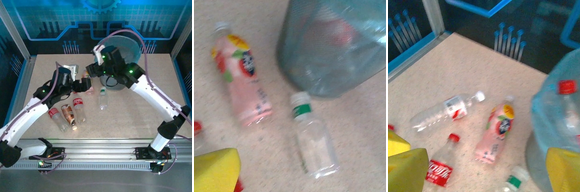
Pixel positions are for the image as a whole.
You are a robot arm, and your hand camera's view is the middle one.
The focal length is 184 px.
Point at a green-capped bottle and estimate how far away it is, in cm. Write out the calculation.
Location: (312, 139)
Opposite edges: (298, 92), (324, 175)
Size in the image = sqrt((324 - 298)^2 + (175 - 92)^2) = 87 px
Physical size ≈ 16.2 cm
Distance from the camera = focal length * physical size / size in the image = 184 * 16.2 / 87 = 34.3 cm
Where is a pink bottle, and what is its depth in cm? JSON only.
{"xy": [241, 82], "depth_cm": 31.5}
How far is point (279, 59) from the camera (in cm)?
40.3
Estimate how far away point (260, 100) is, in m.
0.31
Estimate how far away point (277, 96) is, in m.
0.39
